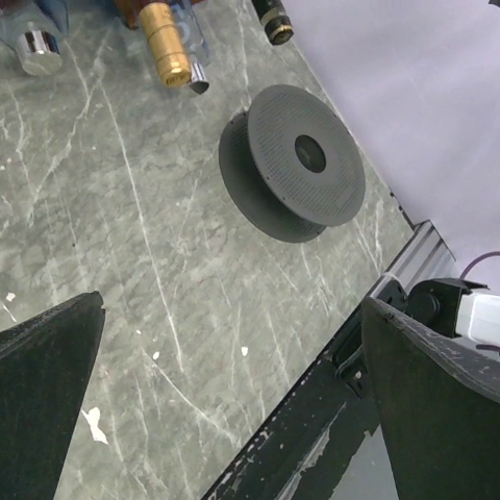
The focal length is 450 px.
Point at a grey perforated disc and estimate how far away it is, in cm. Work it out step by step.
Pixel: (319, 186)
Edge pixels: (271, 86), (340, 224)
Apparent size = sqrt((340 - 271)^2 + (224 - 86)^2) = 154 px
Real size ≈ 19.6 cm
Depth = focal length * real size / apparent size = 450 * 19.6 / 154 = 57.3 cm
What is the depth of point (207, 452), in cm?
44.3
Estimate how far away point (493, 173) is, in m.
0.720
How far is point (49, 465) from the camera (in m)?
0.111
